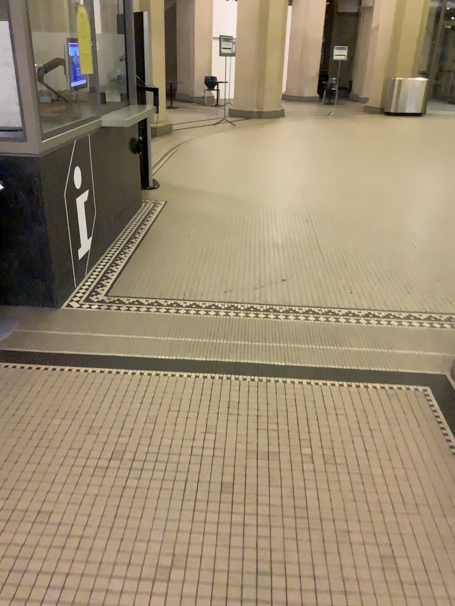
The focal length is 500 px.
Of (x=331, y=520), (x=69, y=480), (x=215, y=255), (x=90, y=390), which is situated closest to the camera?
(x=331, y=520)

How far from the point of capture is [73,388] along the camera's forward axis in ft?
7.85

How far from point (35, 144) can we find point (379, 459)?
2.31 meters

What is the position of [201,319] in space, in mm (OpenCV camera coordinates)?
(-152, 140, 3041)

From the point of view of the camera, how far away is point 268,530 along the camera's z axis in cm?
170

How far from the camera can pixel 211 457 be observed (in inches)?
79.2

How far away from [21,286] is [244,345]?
4.69 feet

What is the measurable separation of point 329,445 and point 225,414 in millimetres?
476

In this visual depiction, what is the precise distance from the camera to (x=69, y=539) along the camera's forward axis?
1.64m

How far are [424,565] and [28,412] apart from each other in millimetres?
1661

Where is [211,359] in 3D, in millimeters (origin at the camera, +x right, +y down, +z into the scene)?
(-82, 335, 2652)

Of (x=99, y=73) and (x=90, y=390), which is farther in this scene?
(x=99, y=73)

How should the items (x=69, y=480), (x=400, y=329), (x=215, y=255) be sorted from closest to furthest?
(x=69, y=480), (x=400, y=329), (x=215, y=255)

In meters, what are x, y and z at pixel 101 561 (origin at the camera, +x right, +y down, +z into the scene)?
(-0.39, 0.83, 1.57)

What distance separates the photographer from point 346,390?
245 centimetres

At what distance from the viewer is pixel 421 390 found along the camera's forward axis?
2.48 meters

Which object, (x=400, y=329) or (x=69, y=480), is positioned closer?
(x=69, y=480)

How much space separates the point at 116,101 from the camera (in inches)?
177

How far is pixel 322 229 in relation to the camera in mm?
4668

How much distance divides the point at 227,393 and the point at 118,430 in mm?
549

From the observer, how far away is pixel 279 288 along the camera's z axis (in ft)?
11.4

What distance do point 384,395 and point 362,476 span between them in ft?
1.93

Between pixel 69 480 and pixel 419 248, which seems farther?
pixel 419 248
